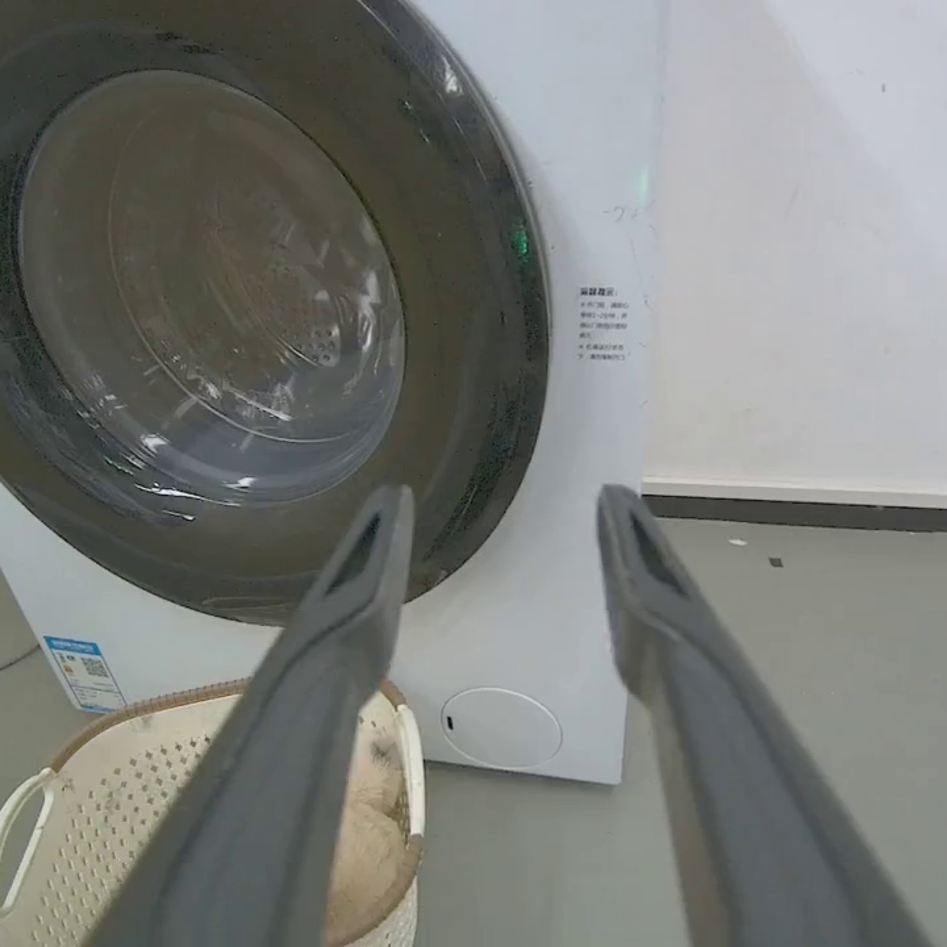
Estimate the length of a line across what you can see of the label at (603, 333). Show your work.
Physical size ~ 4.7 cm
Edges: (603, 286), (603, 362)
Size in pixels = 362 - 286 = 76 px
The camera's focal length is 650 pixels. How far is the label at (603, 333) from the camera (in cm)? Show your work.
Depth = focal length * physical size / size in pixels = 650 * 4.7 / 76 = 40.2 cm
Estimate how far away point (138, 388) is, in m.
0.550
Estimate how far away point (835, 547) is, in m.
0.981
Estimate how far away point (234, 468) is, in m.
0.556
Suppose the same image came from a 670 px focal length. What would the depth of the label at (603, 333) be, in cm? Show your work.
Depth = focal length * physical size / size in pixels = 670 * 4.7 / 76 = 41.4 cm
